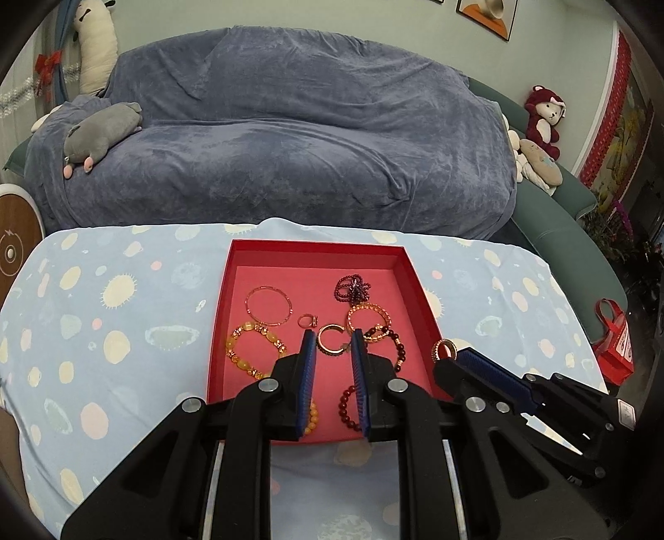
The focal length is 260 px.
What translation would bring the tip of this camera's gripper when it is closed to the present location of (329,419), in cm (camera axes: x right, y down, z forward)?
(-0.3, 11.6, 9.7)

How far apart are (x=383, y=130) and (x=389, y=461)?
117.8cm

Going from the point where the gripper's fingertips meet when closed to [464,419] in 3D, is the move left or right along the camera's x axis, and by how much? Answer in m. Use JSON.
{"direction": "right", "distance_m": 0.040}

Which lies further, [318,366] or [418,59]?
[418,59]

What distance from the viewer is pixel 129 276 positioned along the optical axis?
0.960 ft

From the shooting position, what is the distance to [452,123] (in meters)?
1.000

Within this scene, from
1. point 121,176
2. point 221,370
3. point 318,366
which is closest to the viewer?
point 221,370

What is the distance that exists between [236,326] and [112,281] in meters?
0.224

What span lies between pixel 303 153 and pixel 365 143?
0.975 feet

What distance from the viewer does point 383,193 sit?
2.776 ft

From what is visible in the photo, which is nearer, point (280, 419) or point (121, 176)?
point (280, 419)

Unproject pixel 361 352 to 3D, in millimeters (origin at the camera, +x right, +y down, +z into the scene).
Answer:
(12, 33, 100)

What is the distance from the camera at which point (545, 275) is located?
480 mm

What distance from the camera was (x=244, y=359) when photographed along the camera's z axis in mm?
254

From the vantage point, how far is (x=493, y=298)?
0.389 meters

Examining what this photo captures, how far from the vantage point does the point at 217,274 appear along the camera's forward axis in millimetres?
329

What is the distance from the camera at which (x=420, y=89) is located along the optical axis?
102.3cm

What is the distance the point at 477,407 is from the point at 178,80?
1474 millimetres

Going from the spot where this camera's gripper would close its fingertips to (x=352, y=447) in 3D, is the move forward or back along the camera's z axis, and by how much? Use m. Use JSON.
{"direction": "forward", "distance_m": 0.080}

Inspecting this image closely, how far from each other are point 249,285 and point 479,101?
4.897 feet

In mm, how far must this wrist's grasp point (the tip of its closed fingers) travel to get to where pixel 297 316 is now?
184

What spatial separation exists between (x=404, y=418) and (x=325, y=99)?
1.181m

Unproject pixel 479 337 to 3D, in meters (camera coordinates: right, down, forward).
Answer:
(0.220, 0.100, 0.328)

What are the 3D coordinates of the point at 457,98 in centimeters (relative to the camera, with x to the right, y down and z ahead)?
(66.4, -91.1, 101.3)

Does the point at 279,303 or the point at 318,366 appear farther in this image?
the point at 279,303

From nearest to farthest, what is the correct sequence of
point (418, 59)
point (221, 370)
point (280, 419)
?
point (280, 419) < point (221, 370) < point (418, 59)

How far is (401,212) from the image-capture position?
2.947ft
